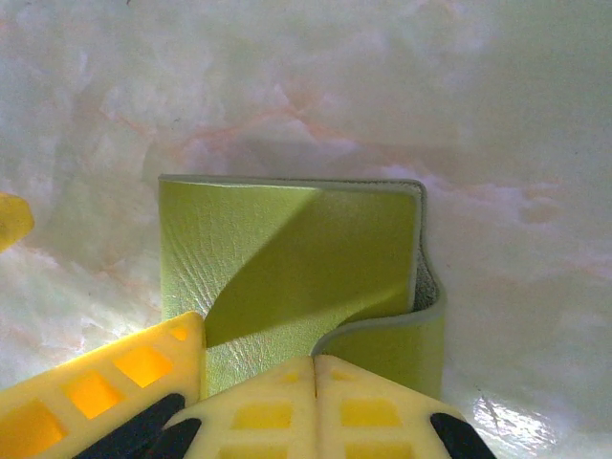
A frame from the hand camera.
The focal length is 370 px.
the card holder located at x=287, y=258 z-depth: 10 cm
pixel x=194, y=75 to the card holder located at x=287, y=258 dist: 7 cm
pixel x=250, y=129 camera depth: 11 cm
dist pixel x=552, y=284 to pixel x=384, y=219: 4 cm
estimated depth of pixel x=194, y=75: 12 cm
lens-to-pixel x=223, y=137 distance: 12 cm
range to pixel x=552, y=284: 9 cm
